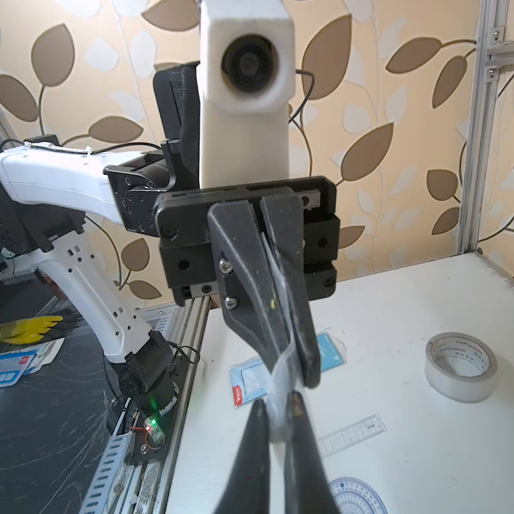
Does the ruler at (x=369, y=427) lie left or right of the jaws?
Right.

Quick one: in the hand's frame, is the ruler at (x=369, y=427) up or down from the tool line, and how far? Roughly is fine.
Down 13 inches.

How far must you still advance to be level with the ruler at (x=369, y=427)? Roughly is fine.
Approx. 9 inches.

